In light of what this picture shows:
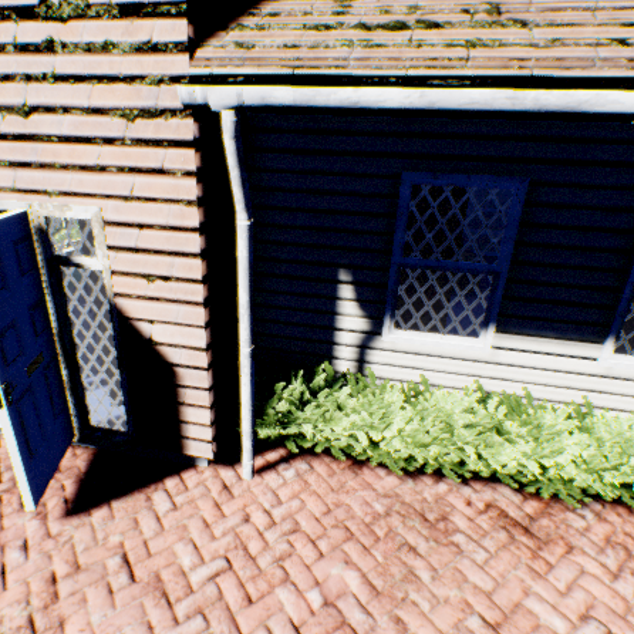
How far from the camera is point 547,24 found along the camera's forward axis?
288 cm

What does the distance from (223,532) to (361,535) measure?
1147mm

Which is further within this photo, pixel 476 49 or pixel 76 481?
pixel 76 481

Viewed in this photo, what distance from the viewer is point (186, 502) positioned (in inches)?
154

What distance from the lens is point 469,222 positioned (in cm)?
1361

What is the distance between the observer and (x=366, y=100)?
2717 mm

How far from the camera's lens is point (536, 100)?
257 cm

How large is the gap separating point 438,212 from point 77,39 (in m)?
3.28

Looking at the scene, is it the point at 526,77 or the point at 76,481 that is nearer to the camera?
the point at 526,77

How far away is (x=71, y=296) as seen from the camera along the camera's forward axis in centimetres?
838

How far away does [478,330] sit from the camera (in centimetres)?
775

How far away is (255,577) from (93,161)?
3339 millimetres

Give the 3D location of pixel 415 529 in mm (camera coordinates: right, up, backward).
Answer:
(830, -1806, -3736)

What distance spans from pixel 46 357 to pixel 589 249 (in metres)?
4.78

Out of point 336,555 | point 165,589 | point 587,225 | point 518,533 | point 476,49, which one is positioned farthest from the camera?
point 587,225

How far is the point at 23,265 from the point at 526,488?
15.2 ft

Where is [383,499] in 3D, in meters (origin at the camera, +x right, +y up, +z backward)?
(0.60, -1.68, -4.05)

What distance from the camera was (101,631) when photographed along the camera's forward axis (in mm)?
2769

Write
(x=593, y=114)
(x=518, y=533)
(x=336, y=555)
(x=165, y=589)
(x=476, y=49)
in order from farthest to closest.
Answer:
(x=518, y=533) > (x=336, y=555) > (x=165, y=589) > (x=476, y=49) > (x=593, y=114)

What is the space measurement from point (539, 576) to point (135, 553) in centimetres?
311

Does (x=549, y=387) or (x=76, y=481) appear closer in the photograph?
(x=76, y=481)

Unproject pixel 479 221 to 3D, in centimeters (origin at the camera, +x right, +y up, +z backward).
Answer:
(462, 267, -1355)

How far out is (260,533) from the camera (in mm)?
3612
